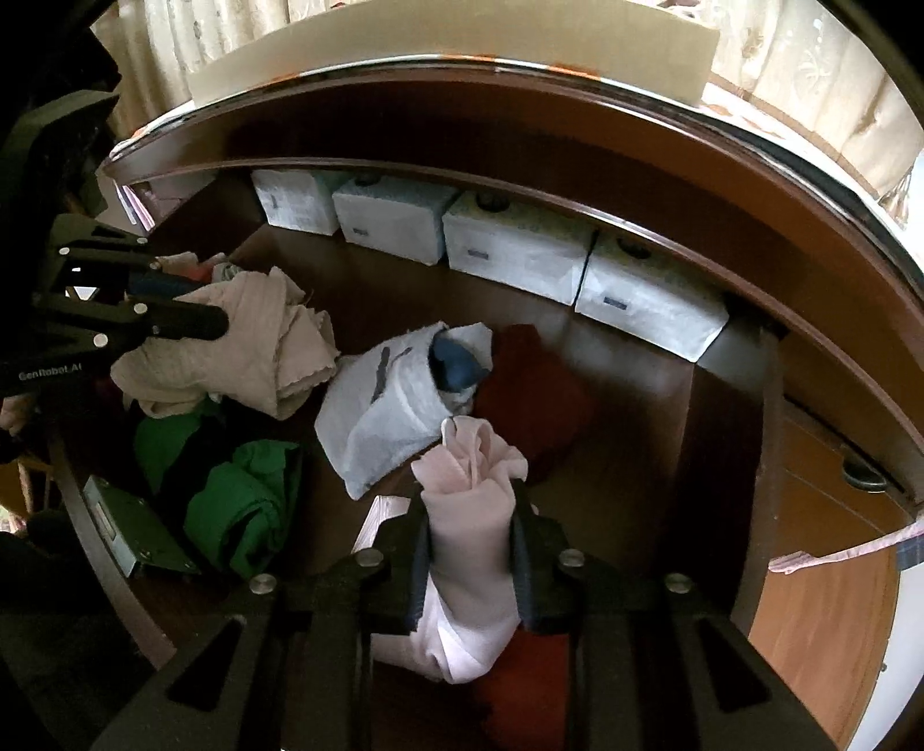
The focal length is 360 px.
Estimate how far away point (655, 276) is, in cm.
16.9
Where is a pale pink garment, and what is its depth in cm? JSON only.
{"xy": [471, 509], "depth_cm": 9.1}
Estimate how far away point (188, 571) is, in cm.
9.7
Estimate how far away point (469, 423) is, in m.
0.123
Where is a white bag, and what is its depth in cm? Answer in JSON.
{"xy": [387, 416], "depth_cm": 14.3}
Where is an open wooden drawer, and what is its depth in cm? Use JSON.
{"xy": [745, 451], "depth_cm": 10.5}
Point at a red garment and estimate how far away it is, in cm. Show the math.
Pixel: (532, 393)
Opposite edges: (494, 365), (573, 442)
Size in pixels = √((573 − 494)² + (442 − 365)²) = 110 px
True size ≈ 5.1 cm
Depth = focal length × true size ÷ size in pixels = 360 × 5.1 ÷ 110 = 16.7 cm
